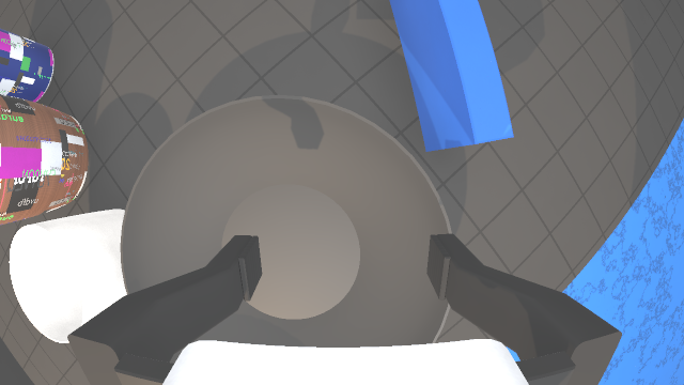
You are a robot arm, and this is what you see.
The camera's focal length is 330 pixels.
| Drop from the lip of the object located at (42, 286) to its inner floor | 7.7 centimeters |
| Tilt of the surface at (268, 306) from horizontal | 0 deg |
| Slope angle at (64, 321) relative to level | 90 deg |
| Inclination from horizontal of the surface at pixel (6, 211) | 89 deg |
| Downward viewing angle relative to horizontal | 85 deg |
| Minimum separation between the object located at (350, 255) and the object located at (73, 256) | 0.6 centimeters |
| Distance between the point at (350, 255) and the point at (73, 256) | 16.3 centimeters |
